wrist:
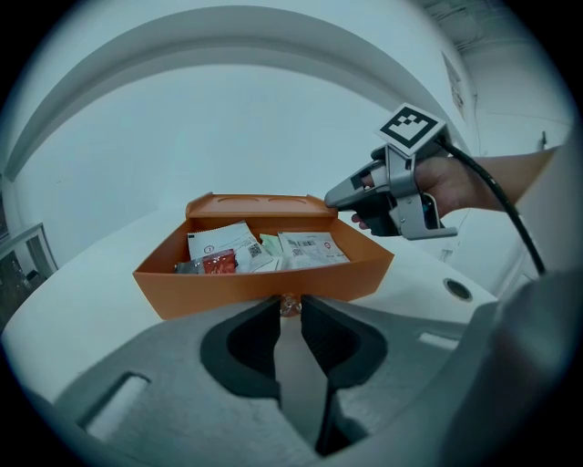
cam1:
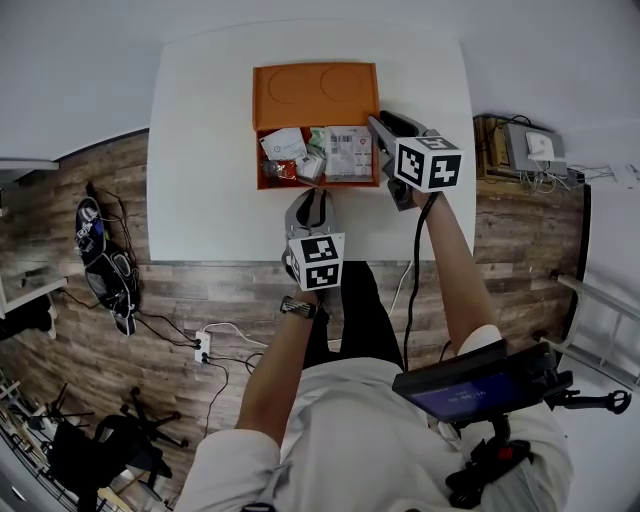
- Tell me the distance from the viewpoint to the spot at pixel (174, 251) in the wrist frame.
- 127 mm
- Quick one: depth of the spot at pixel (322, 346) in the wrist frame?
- 75 mm
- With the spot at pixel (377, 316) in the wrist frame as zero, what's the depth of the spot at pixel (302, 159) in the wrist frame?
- 400 mm
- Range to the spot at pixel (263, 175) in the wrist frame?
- 451 mm
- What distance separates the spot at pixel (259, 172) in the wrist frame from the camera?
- 444 mm
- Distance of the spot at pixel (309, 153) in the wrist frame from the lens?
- 458 mm
